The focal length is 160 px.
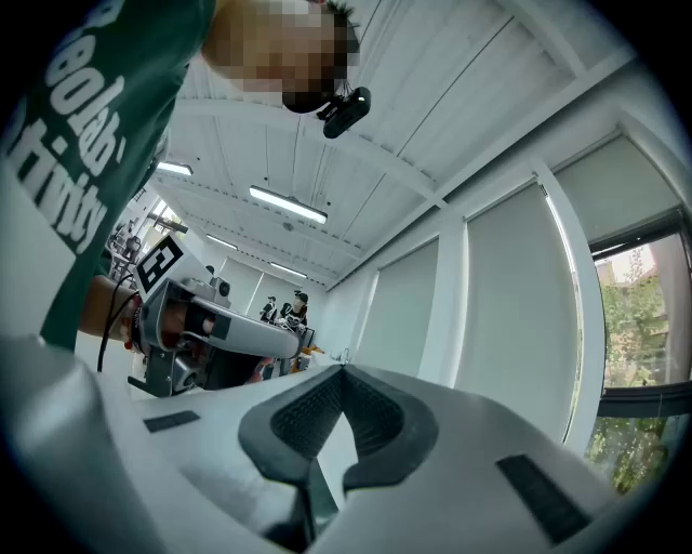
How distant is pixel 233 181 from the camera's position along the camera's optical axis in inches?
80.85

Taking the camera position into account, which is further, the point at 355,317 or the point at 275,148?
the point at 355,317

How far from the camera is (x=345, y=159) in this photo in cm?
147.3

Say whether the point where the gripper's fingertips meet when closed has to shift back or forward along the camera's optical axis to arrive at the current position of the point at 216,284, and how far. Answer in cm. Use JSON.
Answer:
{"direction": "forward", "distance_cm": 7.1}

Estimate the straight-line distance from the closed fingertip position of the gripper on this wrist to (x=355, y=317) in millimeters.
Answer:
2527

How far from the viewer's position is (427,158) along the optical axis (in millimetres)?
1203

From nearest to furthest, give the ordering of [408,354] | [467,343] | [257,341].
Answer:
[257,341] → [467,343] → [408,354]

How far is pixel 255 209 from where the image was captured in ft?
8.112

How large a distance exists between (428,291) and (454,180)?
3.492 ft

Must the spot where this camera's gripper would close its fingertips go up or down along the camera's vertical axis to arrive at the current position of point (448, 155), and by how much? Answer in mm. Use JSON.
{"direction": "up", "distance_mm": 1171}

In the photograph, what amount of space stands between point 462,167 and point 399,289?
1.477 m

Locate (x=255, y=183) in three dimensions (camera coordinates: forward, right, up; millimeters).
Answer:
(2034, -1367, 1467)

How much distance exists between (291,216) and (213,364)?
2825 millimetres

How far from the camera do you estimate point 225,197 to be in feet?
7.643

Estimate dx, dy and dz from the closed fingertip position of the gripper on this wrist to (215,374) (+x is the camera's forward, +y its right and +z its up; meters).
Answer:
(0.035, -0.143, -0.053)

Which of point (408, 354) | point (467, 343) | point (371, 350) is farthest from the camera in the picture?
point (371, 350)

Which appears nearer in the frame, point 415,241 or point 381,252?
point 415,241

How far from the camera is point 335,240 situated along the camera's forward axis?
9.289 feet

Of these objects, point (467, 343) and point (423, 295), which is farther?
point (423, 295)

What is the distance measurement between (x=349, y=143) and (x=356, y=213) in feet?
3.449

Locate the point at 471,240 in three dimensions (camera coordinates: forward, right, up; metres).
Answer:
(1.216, 1.091, 0.363)

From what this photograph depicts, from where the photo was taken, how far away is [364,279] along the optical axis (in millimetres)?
2819

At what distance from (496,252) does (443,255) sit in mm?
434

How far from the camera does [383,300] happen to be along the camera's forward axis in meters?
2.314

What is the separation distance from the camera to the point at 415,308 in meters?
1.625

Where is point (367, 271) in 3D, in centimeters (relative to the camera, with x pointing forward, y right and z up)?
(285.9, 34.1, 19.2)

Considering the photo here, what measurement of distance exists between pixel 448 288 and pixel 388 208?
4.205 feet
